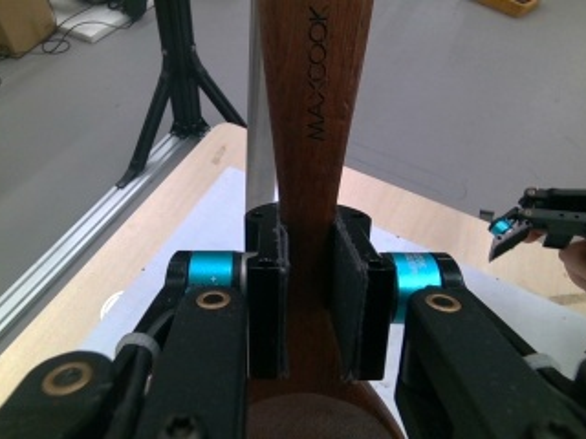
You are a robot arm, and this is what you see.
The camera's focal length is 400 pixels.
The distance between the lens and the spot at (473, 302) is 0.071 meters.
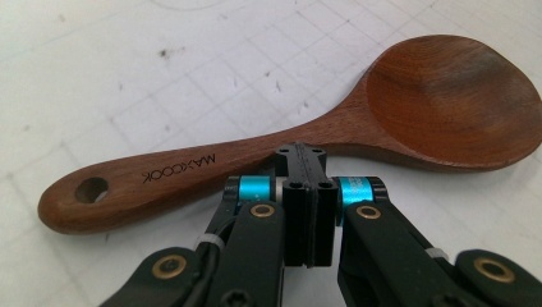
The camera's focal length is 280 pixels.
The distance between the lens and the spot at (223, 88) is 0.132 meters.
